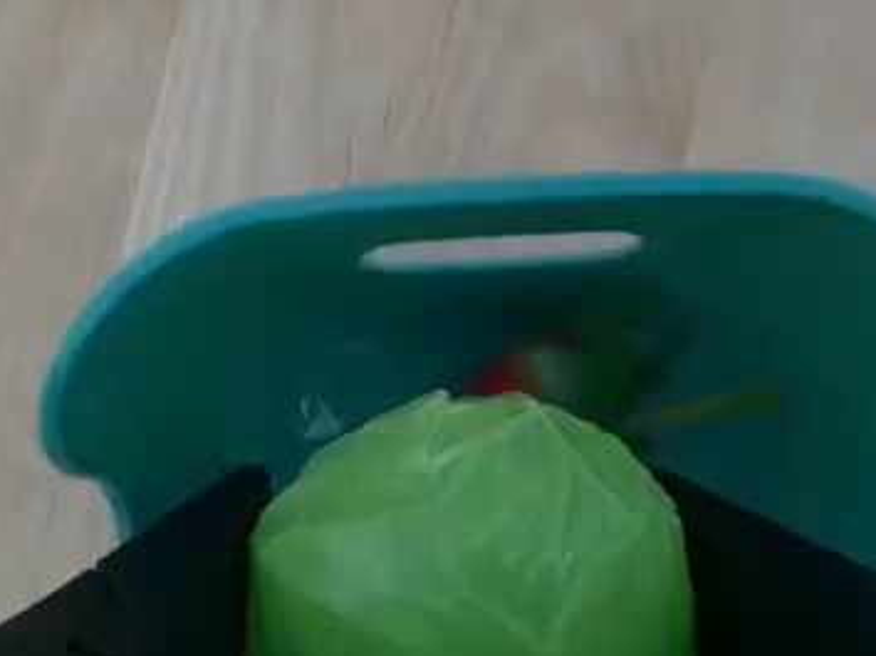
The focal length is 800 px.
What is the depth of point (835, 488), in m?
0.107
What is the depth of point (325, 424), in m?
0.131
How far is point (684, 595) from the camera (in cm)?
8.1
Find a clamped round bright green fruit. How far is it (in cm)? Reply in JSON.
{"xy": [468, 568], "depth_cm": 7.2}
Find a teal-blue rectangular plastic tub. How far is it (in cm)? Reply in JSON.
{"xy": [211, 313], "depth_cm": 9.9}
